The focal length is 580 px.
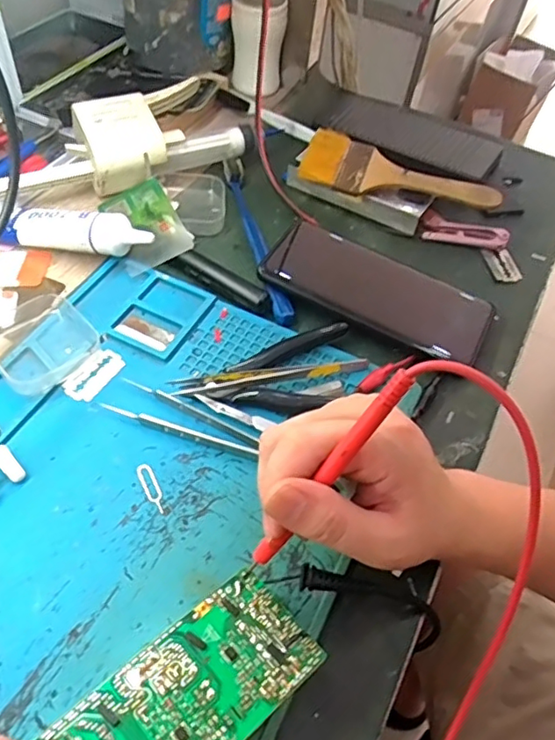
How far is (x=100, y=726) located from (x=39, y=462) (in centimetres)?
15.1

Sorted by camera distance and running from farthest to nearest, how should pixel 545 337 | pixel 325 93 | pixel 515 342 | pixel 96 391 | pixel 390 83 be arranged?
pixel 545 337, pixel 390 83, pixel 325 93, pixel 515 342, pixel 96 391

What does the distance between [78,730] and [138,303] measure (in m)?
0.269

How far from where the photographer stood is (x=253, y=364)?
1.279 ft

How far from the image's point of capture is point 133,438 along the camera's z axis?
1.132 ft

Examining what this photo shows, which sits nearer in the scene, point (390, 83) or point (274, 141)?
point (274, 141)

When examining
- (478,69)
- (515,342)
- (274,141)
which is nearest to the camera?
(515,342)

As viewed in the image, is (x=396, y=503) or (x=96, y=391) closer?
(x=396, y=503)

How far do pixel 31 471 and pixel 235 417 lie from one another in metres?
0.124

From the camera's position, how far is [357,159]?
503 millimetres

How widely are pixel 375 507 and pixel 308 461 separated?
0.040 metres

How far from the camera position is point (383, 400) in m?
0.218

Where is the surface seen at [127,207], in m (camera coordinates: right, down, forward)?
(-0.120, -0.129, 0.462)

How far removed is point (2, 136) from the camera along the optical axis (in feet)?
1.730

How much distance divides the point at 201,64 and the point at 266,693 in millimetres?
581

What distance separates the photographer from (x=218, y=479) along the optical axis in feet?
1.098

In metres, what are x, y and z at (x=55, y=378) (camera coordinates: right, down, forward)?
(-0.141, 0.005, 0.361)

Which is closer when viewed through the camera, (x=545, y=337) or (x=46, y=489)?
(x=46, y=489)

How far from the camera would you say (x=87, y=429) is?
1.136 feet

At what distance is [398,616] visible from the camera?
29.4 cm

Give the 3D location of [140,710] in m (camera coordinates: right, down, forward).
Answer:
(-0.058, 0.145, 0.235)

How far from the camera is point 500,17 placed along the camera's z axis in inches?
80.57

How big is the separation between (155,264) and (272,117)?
23.3 cm
